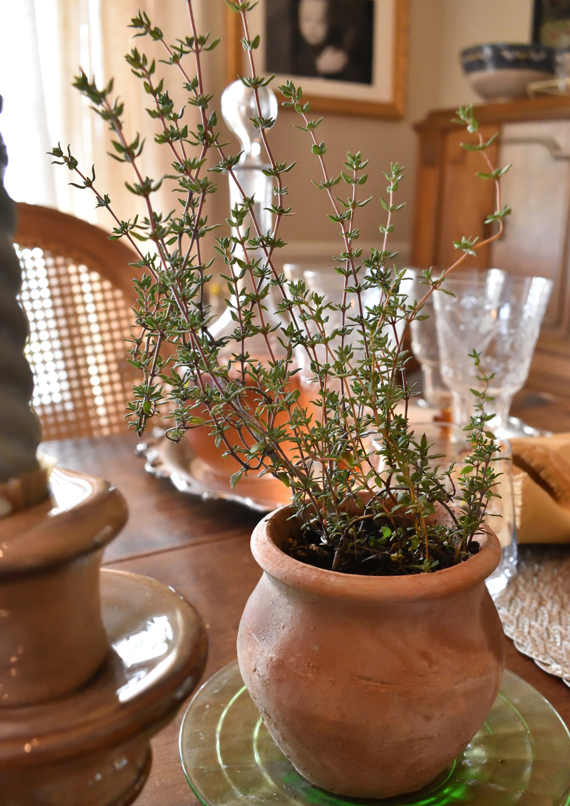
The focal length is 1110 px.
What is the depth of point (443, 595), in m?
0.49
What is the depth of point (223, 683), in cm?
58.4
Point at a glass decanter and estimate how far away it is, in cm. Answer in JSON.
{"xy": [262, 200], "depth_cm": 82.6}
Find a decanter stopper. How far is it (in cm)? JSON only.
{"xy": [242, 116], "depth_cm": 79.1}
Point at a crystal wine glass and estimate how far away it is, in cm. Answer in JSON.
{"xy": [491, 334], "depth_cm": 91.9}
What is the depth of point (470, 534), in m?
0.52
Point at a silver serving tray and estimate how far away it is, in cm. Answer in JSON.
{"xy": [207, 478], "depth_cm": 82.4}
